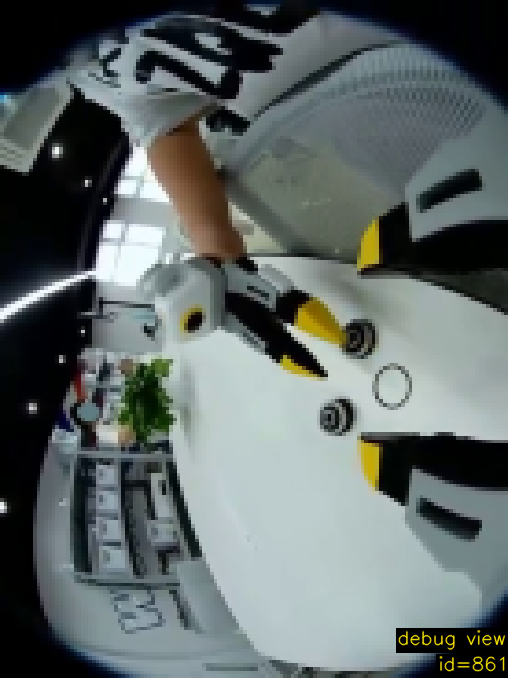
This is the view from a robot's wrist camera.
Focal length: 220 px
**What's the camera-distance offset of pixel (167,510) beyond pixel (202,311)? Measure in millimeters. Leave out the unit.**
1562

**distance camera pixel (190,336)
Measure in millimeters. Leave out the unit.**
213

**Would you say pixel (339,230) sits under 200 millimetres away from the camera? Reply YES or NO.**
NO

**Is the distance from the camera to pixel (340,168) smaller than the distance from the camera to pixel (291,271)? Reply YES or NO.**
YES

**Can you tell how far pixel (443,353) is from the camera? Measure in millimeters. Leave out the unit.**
150

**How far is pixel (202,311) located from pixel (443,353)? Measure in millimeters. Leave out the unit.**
228

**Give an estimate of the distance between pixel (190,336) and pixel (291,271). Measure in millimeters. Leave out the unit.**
228

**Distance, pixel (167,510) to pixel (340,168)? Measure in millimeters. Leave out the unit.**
2721

